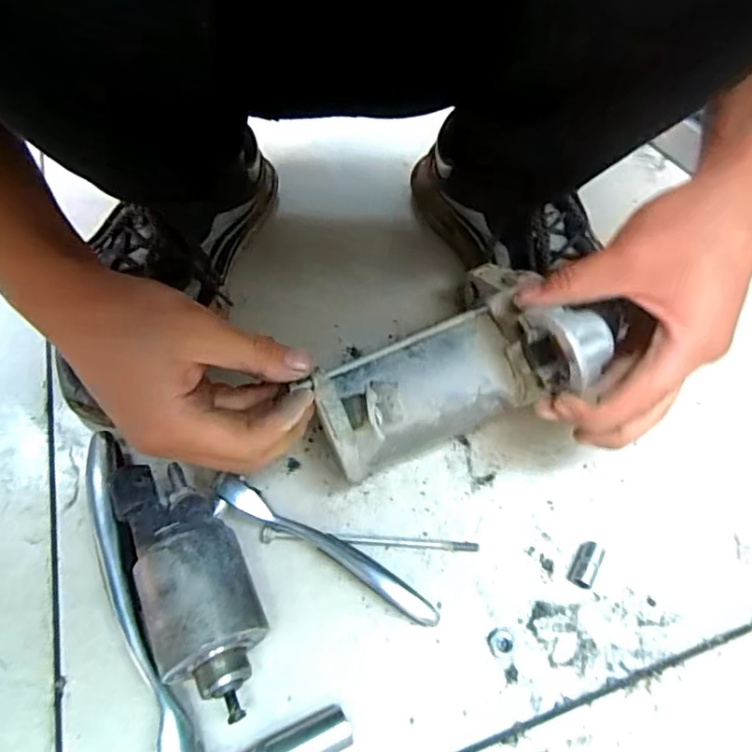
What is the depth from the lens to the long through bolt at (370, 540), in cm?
31.6
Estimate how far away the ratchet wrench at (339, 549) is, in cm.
30.8
